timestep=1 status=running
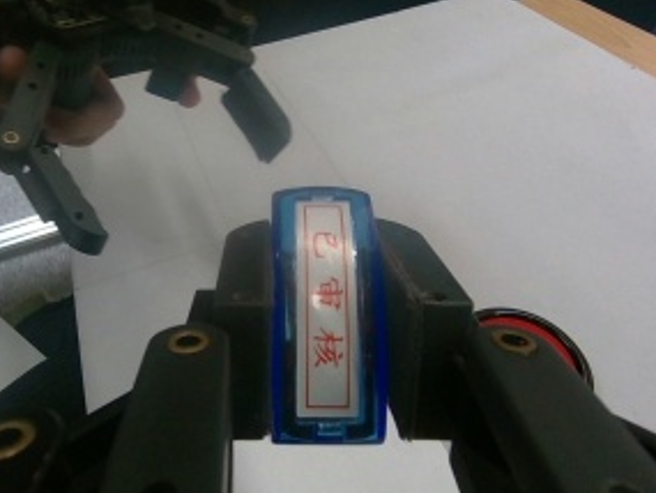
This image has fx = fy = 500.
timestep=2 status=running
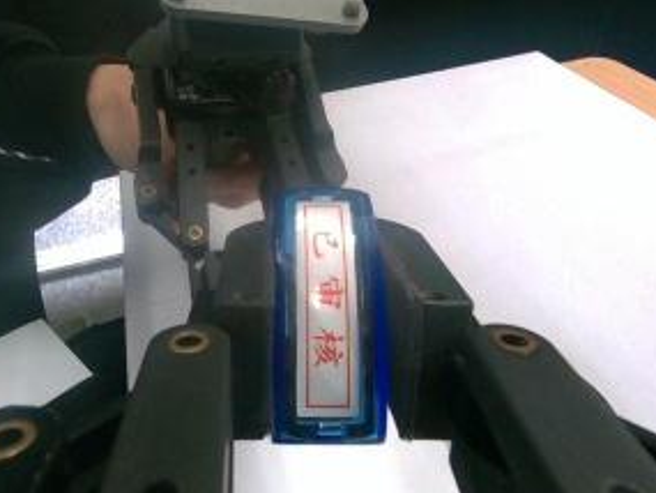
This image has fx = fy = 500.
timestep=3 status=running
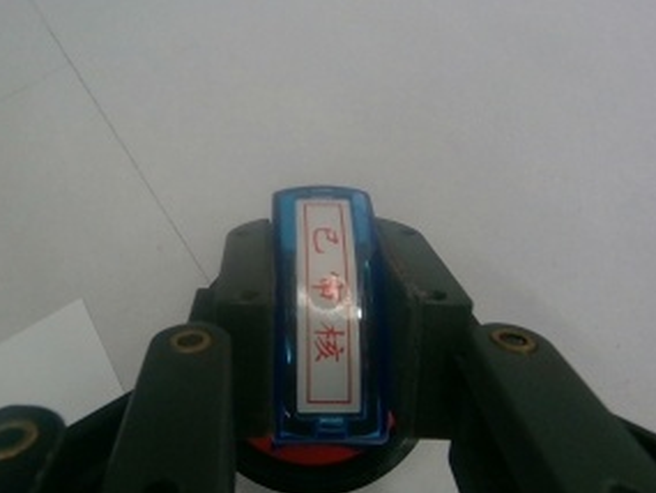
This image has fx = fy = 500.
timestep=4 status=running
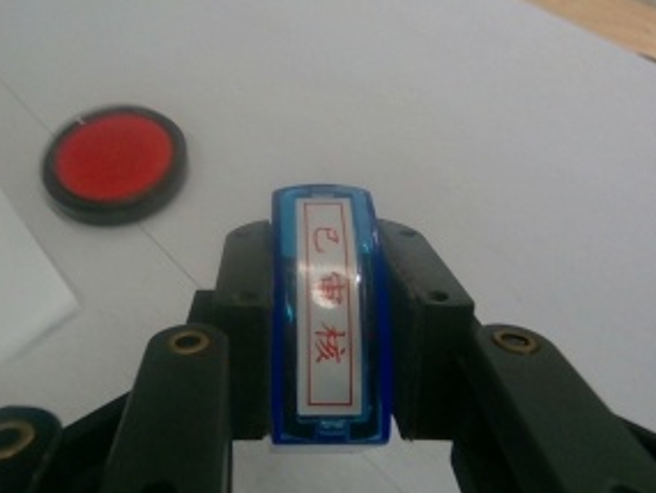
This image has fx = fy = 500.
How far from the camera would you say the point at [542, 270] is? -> about 23.1 cm
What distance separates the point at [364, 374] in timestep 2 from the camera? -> about 8.7 cm
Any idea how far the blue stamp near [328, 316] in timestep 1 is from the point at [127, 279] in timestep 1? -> about 25.7 cm
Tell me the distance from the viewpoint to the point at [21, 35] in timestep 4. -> about 28.9 cm
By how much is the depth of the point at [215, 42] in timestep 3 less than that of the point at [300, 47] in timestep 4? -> 11.0 cm
